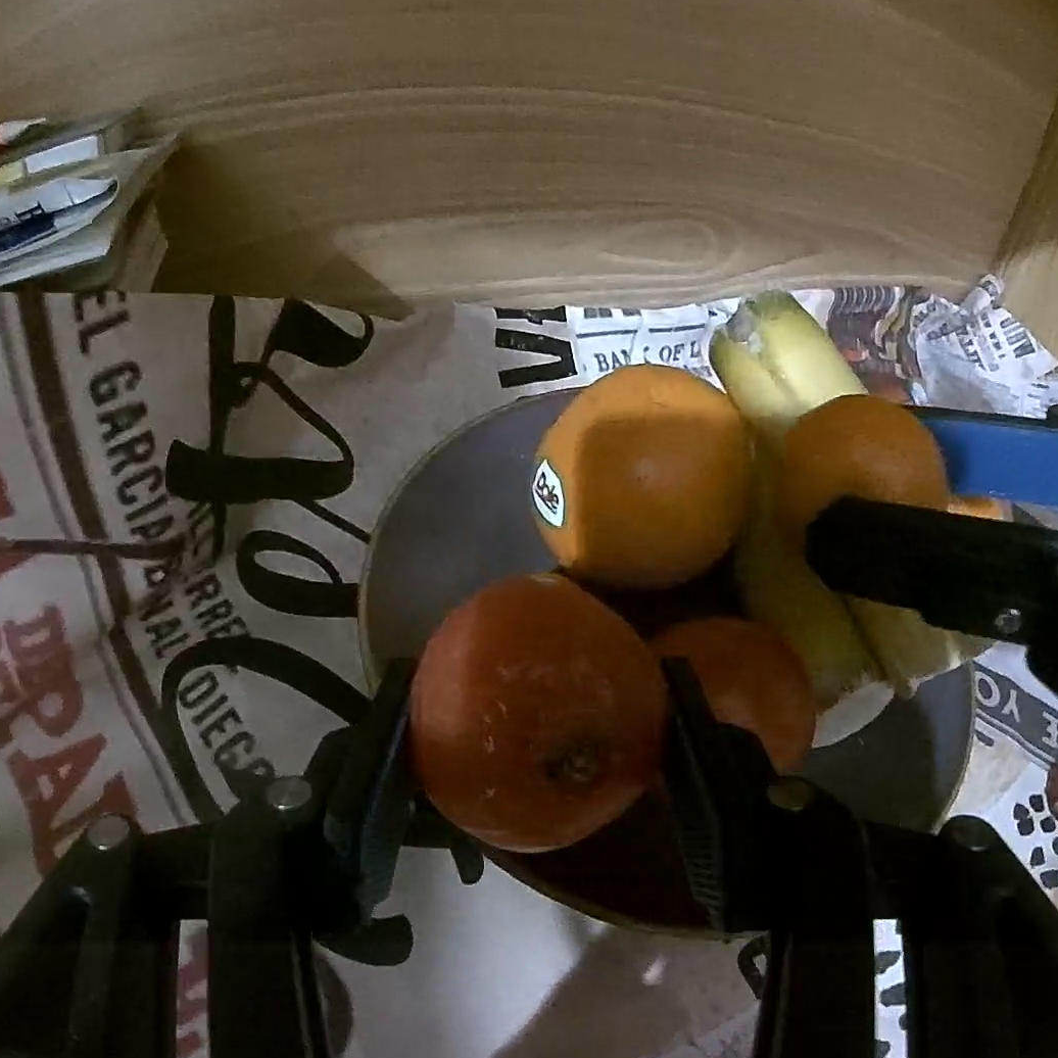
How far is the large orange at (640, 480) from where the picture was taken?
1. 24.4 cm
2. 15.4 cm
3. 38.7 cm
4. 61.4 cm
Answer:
2
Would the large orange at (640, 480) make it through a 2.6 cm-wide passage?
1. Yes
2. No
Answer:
2
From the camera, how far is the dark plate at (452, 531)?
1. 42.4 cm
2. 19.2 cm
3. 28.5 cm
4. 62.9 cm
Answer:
2
